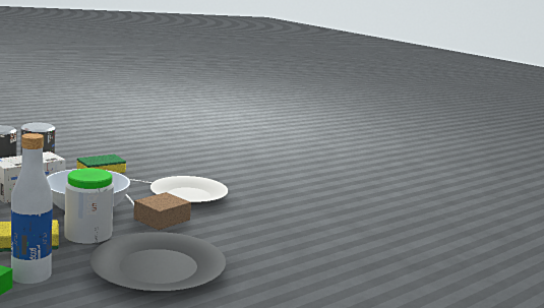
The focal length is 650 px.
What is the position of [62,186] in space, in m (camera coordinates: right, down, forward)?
(-0.437, 0.068, 1.375)

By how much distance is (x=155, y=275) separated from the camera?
1088 mm

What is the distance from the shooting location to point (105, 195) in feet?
3.843

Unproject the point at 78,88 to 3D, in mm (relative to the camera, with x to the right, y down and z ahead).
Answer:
(-739, -250, 2506)

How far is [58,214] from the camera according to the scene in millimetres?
1306

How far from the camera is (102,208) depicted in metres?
1.174

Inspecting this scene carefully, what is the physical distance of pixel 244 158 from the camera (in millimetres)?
1819

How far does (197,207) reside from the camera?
141.6cm

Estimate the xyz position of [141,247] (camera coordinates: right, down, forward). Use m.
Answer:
(-0.233, 0.168, 1.182)

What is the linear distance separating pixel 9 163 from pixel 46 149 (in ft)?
0.517

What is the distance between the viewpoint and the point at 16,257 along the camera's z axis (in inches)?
40.27

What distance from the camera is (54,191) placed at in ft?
4.152

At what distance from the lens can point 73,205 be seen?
1162mm
